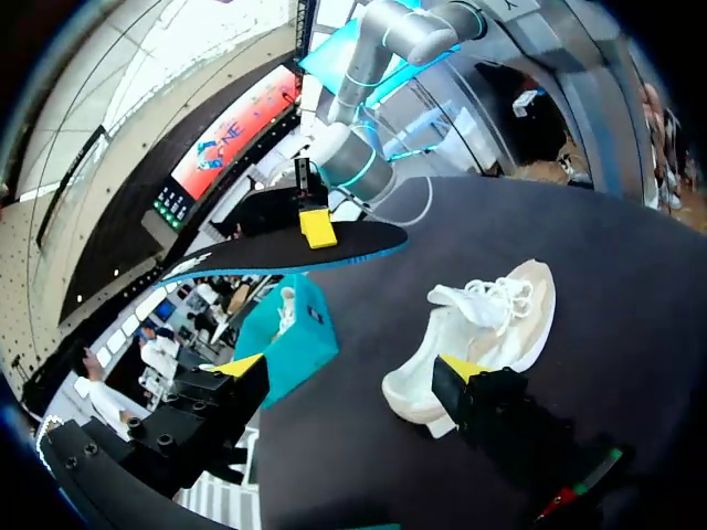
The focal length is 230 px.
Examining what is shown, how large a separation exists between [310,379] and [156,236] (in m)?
7.814

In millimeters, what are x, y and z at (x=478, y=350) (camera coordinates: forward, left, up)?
(207, -132, -83)

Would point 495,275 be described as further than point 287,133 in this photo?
No

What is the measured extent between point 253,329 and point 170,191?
690.7 cm

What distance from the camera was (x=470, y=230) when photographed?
1.654ft

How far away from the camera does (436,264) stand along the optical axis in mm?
514

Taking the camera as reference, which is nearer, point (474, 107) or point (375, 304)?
point (375, 304)

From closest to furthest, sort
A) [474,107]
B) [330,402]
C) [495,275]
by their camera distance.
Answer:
[495,275]
[330,402]
[474,107]

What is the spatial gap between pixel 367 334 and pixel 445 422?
0.302 m

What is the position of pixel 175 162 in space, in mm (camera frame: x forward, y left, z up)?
(4564, 4856, 2968)

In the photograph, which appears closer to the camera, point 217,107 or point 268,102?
point 217,107

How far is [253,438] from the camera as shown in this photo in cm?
52.9

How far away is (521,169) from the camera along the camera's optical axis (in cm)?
158.6

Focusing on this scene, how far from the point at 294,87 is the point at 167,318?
713.8 cm

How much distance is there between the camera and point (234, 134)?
506.8cm

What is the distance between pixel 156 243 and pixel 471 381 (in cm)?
825.6

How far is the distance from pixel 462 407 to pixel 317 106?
700.4cm

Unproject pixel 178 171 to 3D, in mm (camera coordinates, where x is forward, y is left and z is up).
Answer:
(4884, 4944, 2827)

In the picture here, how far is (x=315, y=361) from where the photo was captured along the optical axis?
531 millimetres

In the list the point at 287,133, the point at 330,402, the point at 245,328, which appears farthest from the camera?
the point at 287,133

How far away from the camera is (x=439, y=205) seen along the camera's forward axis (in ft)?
2.253

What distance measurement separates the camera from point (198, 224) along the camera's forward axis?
5.909 meters

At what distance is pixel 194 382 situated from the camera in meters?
0.061
